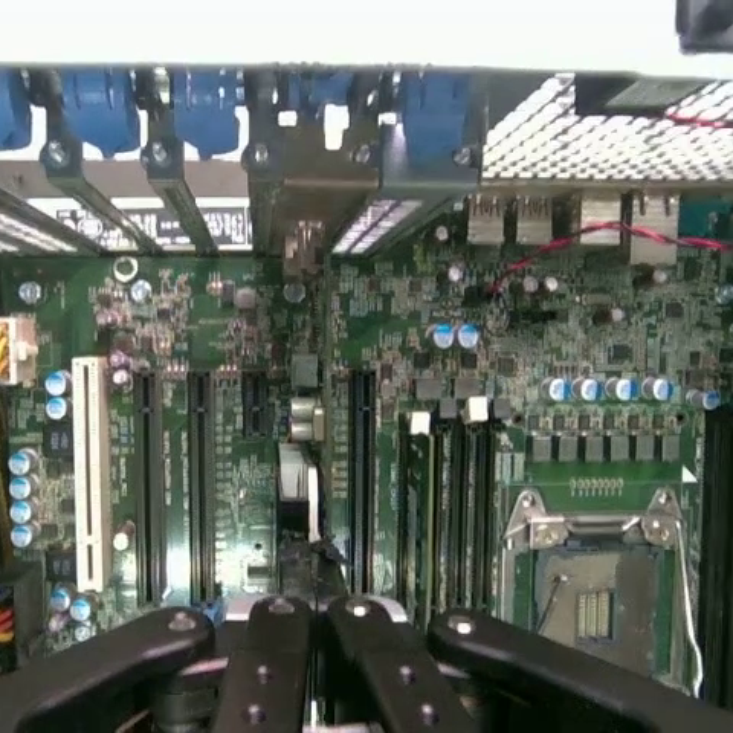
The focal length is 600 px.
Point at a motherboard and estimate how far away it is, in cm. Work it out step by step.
Location: (483, 411)
Endpoints: (10, 416), (705, 458)
Apparent span = sqrt((705 - 10)**2 + (458 - 416)**2) = 696 px
True span ~ 27.5 cm
Depth = focal length * true span / apparent span = 600 * 27.5 / 696 = 23.7 cm
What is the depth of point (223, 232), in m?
0.187
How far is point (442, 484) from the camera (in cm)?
23.4
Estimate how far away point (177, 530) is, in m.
0.233
